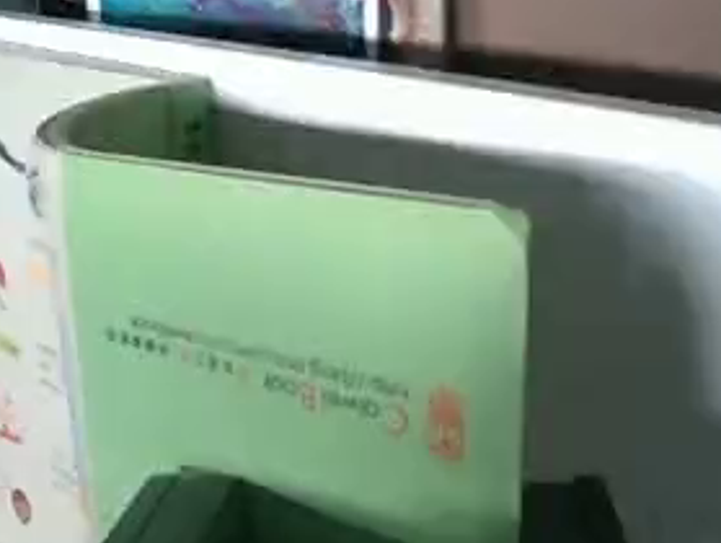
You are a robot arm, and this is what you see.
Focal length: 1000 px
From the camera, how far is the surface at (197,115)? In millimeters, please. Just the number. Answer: 255
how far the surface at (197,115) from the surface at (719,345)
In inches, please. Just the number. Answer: 5.7
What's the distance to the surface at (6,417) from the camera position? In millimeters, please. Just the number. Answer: 368
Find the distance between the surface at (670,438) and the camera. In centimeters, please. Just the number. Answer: 18.3
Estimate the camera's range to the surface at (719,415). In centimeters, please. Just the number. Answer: 17.3
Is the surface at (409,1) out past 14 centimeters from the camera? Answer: Yes.
